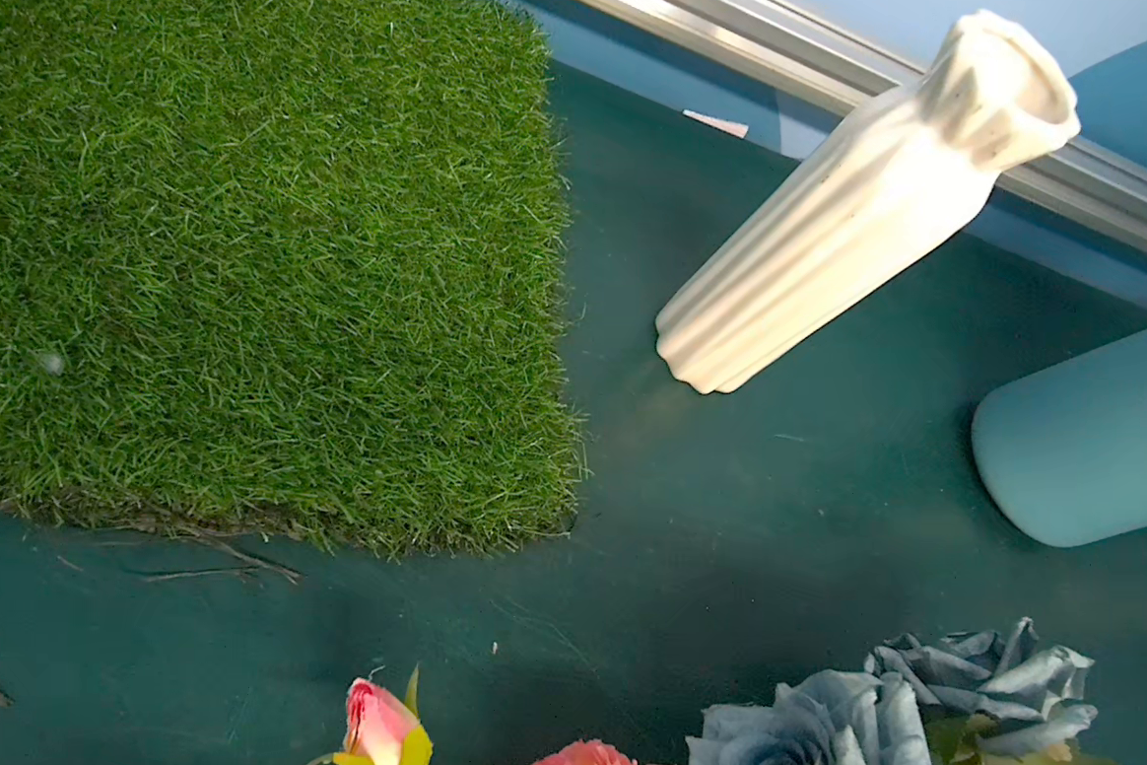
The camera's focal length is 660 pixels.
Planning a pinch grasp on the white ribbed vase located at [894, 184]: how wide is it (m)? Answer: ~0.051 m
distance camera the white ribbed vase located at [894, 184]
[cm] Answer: ~22.2 cm
